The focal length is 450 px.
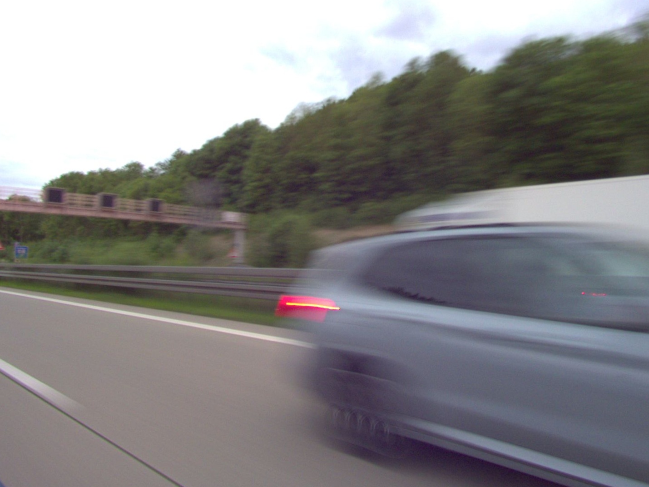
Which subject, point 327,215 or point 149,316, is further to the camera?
point 327,215

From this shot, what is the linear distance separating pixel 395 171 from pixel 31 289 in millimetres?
44975

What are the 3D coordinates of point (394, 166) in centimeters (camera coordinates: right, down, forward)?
(836, -885, 5330)

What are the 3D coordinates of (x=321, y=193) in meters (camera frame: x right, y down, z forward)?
(-0.40, -7.11, 66.38)

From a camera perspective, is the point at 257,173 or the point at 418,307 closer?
the point at 418,307

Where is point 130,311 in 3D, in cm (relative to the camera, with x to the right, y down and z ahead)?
(-558, 191, 1325)

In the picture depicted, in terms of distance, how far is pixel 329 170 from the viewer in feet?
195

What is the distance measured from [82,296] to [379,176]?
4291 cm

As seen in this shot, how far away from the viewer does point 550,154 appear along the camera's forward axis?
44.2 m

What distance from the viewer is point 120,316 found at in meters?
11.9

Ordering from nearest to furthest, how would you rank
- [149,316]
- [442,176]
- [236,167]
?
[149,316] → [442,176] → [236,167]

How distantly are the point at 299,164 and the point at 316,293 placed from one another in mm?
62181

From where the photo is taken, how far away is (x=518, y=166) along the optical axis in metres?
45.2

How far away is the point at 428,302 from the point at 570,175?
1753 inches

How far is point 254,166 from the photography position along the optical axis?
72164 mm

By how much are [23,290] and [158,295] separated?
11561 millimetres

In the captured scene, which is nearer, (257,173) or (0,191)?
(0,191)

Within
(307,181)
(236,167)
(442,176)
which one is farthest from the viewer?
(236,167)

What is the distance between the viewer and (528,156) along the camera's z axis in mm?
46602

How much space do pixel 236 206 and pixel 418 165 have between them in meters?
34.7

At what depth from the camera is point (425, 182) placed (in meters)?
52.0

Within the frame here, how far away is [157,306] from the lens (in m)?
13.6

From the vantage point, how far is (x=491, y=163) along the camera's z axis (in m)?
45.0
